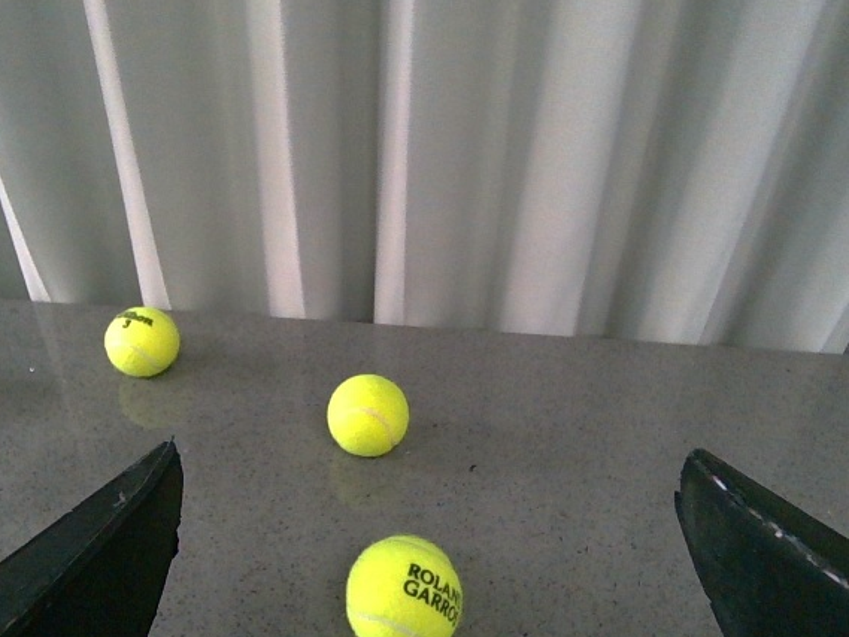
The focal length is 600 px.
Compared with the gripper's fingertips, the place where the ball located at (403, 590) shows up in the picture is lower.
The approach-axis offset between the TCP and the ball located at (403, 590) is 0.130m.
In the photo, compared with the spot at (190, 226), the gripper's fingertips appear lower.
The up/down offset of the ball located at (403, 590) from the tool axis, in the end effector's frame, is 0.212m down.
